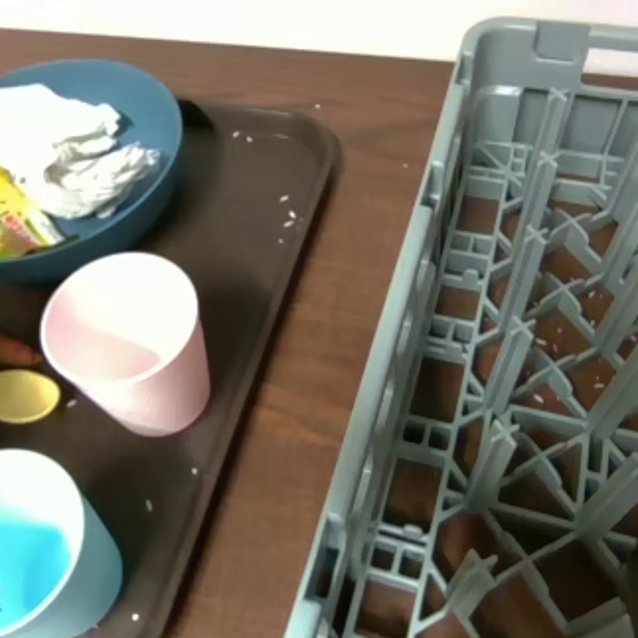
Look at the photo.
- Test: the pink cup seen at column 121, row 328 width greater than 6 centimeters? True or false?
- True
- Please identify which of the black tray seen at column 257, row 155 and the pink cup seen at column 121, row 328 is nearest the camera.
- The pink cup
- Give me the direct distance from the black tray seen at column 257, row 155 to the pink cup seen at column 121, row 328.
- 19.9 centimeters
